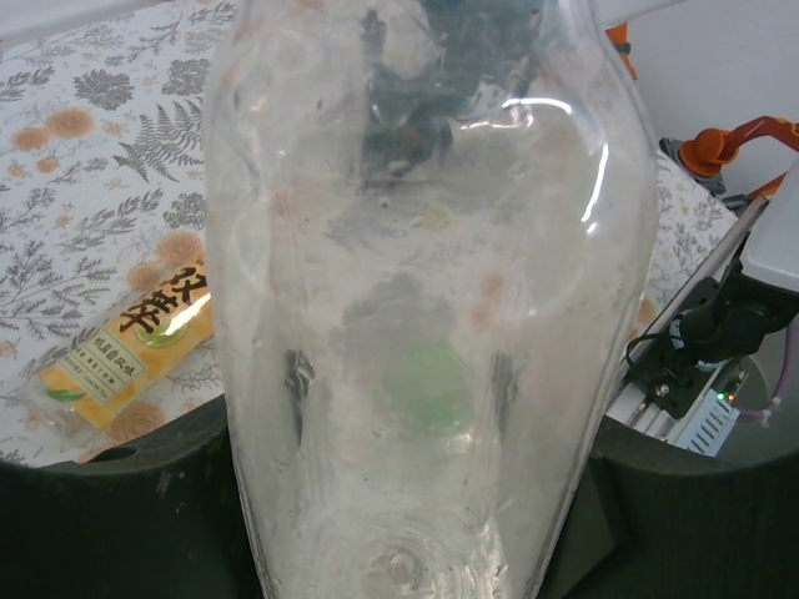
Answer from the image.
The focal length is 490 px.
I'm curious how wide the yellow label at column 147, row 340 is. Approximately 5.9 cm.
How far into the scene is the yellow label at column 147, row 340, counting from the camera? Approximately 37.4 cm.
